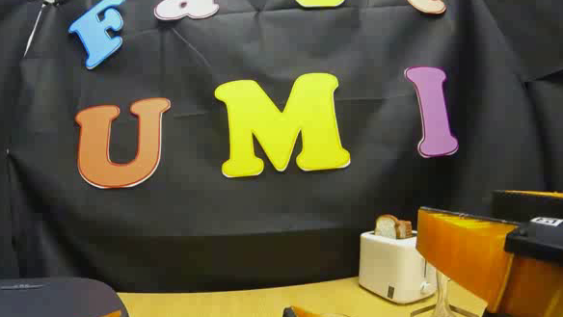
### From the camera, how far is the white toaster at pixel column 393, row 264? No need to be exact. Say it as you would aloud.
Fifty-seven centimetres

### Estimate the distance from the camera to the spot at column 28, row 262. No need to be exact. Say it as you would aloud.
Sixty-six centimetres

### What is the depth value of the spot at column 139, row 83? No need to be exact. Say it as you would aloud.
Eighty-two centimetres

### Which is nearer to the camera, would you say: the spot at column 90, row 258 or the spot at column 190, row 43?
The spot at column 90, row 258

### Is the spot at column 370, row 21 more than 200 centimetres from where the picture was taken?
No

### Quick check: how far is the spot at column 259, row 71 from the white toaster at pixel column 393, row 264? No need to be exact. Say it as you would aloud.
Sixty-one centimetres

